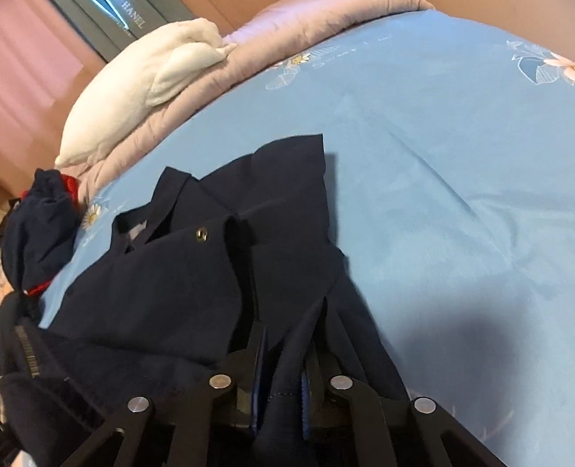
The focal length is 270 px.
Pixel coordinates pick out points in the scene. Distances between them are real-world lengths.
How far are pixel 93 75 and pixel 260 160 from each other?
4.284 ft

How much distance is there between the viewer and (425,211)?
0.562ft

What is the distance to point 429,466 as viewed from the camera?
0.039 metres

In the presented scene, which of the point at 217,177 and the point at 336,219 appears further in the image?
the point at 217,177

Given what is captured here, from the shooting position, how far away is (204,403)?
0.210 ft

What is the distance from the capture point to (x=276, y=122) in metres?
0.346

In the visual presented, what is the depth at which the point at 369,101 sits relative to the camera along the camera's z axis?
0.275m

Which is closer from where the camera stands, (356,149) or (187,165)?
(356,149)

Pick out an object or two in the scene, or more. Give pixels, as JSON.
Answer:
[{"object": "small metal button", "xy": [201, 233]}, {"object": "mauve quilt", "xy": [330, 16]}]

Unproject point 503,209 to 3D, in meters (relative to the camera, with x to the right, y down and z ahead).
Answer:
(0.145, -0.020, 0.141)

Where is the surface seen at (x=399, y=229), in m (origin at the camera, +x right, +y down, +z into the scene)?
(0.076, -0.004, 0.173)

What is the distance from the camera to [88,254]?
461 mm

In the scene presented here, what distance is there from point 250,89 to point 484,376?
1.822ft

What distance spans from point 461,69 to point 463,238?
0.250 metres

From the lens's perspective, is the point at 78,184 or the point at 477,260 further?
the point at 78,184

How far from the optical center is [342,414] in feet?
0.215

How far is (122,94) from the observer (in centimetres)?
48.2

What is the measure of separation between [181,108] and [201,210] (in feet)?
1.369
